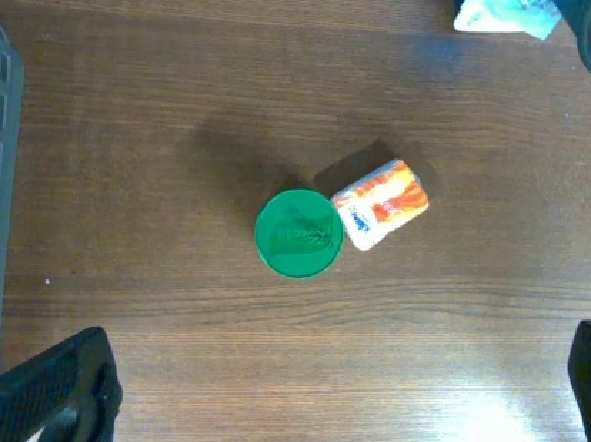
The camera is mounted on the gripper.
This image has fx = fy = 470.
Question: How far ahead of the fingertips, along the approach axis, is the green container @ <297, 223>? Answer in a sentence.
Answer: Along the tool axis, the green container @ <297, 223> sits beyond the tool tip by 9in.

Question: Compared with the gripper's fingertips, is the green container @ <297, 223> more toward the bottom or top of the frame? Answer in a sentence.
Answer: The green container @ <297, 223> is nearer the top of the frame than the gripper's fingertips.

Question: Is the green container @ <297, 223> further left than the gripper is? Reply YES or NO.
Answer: YES

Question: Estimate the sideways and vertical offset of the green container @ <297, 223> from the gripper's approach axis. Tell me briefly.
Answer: It's 1in left and 4in down in the gripper's frame.

